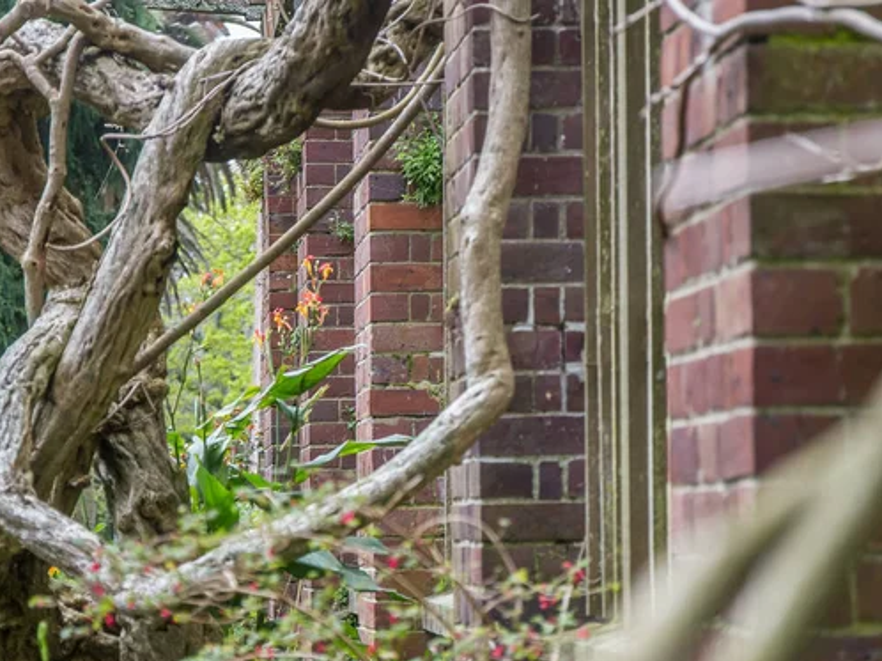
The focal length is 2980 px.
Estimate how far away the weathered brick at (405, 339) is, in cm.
1070.7
